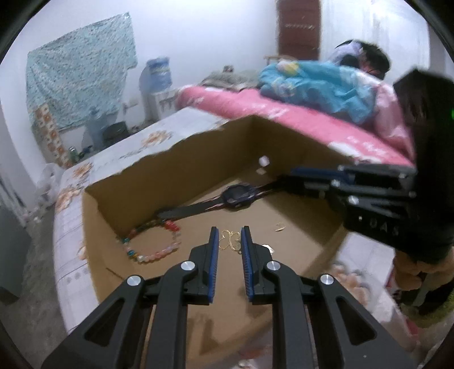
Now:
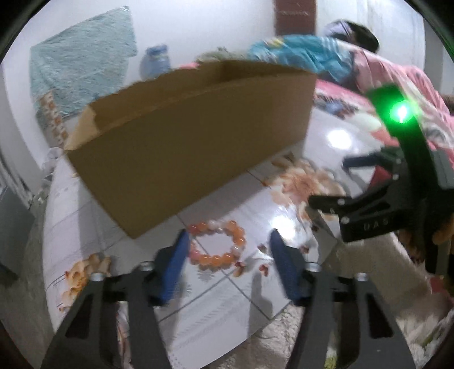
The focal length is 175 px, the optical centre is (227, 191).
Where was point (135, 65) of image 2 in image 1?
[135, 78]
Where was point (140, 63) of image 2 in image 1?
[139, 76]
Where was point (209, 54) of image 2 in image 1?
[217, 78]
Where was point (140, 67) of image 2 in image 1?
[140, 80]
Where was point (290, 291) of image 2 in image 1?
on the gripper
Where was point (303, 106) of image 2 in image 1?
hidden
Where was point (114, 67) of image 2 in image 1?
[112, 79]
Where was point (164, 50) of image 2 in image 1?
[165, 63]
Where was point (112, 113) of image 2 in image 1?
[117, 197]
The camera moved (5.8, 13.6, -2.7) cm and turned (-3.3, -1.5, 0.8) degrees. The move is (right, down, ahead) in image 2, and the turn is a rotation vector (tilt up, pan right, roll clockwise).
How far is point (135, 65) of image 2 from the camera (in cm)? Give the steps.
In image 1: (135, 78)
Lens distortion: too large to triangulate
Depth ≈ 140.9 cm
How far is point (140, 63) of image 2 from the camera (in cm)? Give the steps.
In image 1: (139, 76)
Lens distortion: too large to triangulate
Depth ≈ 141.7 cm
